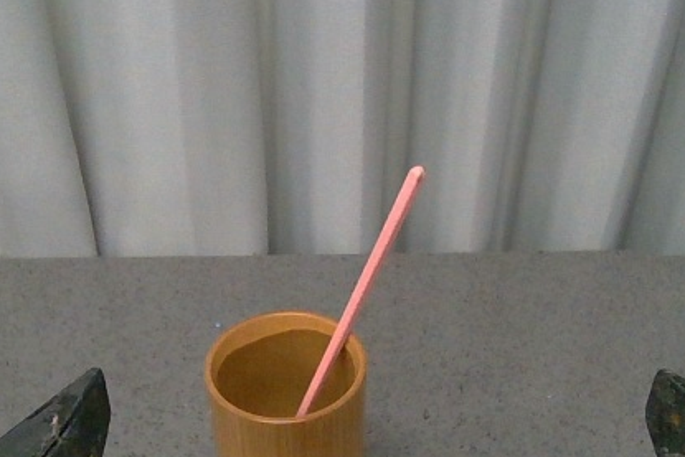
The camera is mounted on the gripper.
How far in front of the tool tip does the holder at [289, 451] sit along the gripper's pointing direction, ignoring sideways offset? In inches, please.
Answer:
6 in from the fingertips.
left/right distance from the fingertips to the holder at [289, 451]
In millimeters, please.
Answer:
Just about 18 mm to the left.
